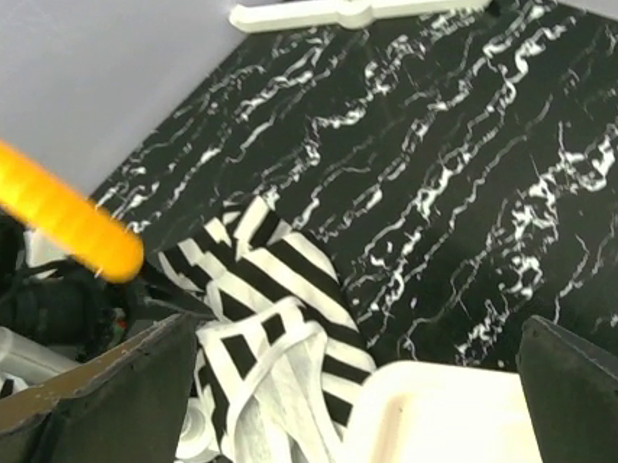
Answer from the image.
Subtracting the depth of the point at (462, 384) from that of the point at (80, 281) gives 23cm.
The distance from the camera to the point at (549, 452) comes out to 12cm.
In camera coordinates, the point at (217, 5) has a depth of 82cm.
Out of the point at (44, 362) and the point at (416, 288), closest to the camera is the point at (44, 362).
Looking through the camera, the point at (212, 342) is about 52cm away.
